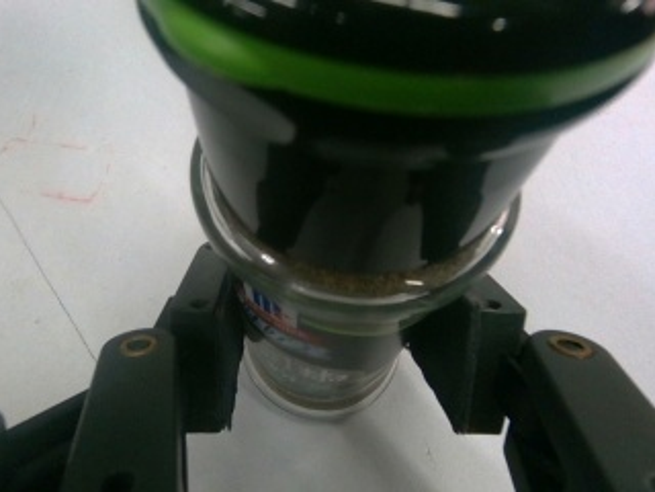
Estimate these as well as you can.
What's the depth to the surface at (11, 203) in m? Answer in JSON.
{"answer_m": 0.14}
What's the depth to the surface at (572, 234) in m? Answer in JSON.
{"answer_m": 0.15}
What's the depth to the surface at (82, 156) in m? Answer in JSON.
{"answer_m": 0.15}
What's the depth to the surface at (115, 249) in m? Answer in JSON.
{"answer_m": 0.14}
